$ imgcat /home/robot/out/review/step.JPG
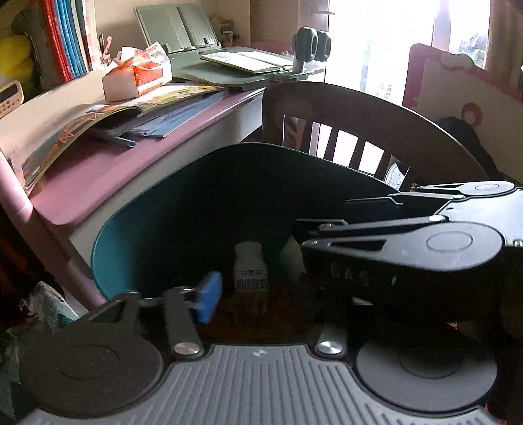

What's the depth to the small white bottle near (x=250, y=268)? 11.7 inches
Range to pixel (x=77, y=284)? 10.3 inches
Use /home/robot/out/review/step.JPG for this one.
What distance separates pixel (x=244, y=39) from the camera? 36.7 inches
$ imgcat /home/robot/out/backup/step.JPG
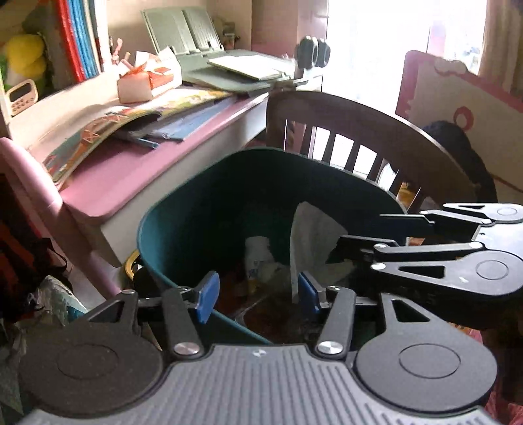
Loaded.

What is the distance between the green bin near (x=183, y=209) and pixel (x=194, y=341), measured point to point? 7.8 inches
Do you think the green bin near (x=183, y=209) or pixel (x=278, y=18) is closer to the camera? the green bin near (x=183, y=209)
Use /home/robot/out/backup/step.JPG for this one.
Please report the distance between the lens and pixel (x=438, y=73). 27.0 inches
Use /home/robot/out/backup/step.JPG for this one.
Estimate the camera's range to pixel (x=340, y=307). 3.2 inches
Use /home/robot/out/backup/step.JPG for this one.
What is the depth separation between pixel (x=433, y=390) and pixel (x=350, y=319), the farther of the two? 1.5 inches
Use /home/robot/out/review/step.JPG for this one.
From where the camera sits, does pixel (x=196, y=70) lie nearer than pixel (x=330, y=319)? no
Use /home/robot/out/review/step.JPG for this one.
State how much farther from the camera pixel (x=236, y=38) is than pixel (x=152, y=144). 26.3 inches
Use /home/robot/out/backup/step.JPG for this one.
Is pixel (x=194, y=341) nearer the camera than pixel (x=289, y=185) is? yes
